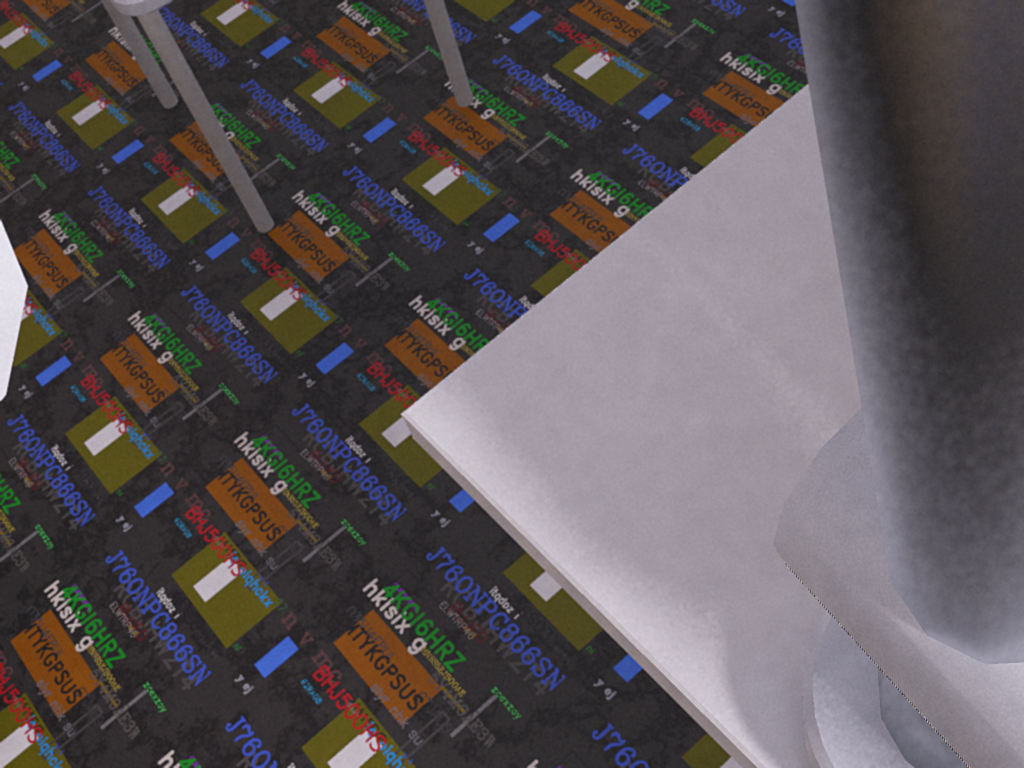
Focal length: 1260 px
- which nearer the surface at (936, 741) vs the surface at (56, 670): the surface at (936, 741)
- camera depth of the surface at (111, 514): 1.7 m
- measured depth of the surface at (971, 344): 0.2 m
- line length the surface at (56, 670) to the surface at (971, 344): 1.6 m
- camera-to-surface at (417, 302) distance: 1.8 m
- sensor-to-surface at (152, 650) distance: 1.6 m
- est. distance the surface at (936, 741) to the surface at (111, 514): 1.5 m
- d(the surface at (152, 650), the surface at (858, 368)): 1.5 m
